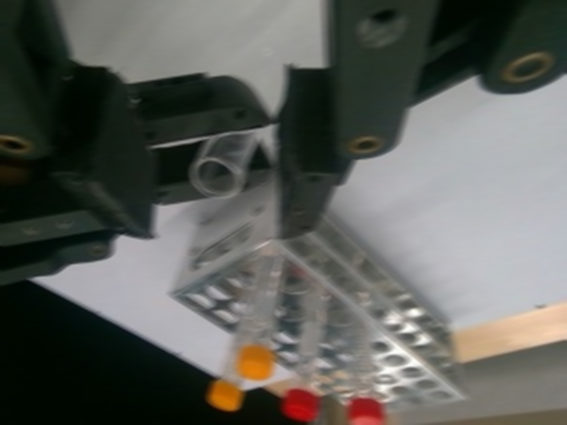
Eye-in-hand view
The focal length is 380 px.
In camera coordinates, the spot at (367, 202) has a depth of 28.8 centimetres.
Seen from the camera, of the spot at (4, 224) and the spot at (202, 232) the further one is the spot at (202, 232).
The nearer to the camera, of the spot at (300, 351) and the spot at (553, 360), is the spot at (300, 351).
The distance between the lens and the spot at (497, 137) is 24.1 centimetres.
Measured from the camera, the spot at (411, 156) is 25.6 centimetres away.
